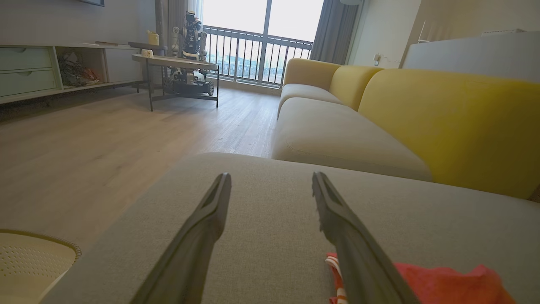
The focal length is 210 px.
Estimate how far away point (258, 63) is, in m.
3.494
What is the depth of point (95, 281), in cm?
21.3
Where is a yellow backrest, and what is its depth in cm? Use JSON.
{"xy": [462, 117], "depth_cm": 67.4}
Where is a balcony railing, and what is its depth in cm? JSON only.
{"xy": [252, 55], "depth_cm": 346.5}
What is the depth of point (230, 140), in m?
1.502
